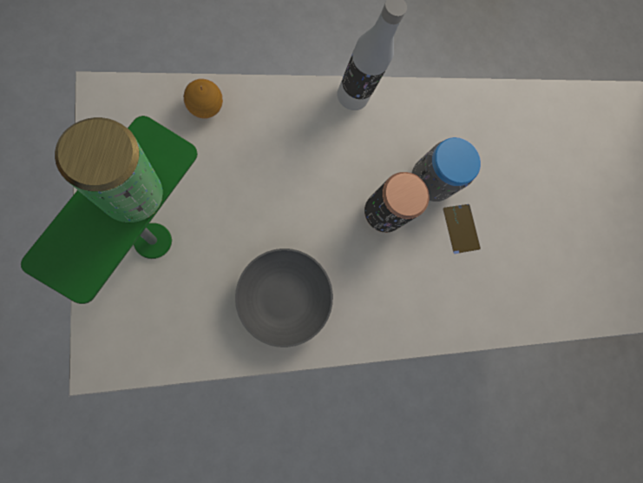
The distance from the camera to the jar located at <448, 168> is 68 cm.
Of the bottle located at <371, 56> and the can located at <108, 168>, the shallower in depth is the can.
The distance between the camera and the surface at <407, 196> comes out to 65 cm.
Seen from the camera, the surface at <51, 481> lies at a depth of 131 cm.
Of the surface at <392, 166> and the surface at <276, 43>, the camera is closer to the surface at <392, 166>.
